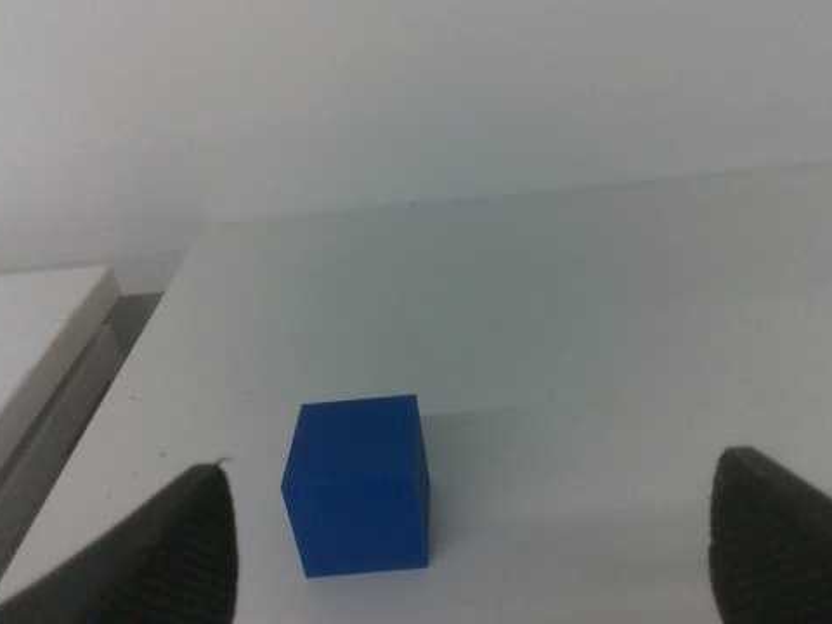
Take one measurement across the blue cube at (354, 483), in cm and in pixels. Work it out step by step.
Actual span ~ 6.8 cm
Edges: (347, 401), (363, 572)
Apparent span = sqrt((363 - 347)**2 + (572 - 401)**2) = 172 px
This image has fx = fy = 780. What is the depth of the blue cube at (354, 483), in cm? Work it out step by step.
Distance = focal length * actual span / apparent span = 780 * 6.8 / 172 = 30.8 cm
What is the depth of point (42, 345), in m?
0.49
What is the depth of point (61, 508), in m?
0.37
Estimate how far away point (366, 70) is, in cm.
56.8
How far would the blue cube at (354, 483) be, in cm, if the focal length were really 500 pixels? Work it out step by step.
Distance = focal length * actual span / apparent span = 500 * 6.8 / 172 = 19.8 cm
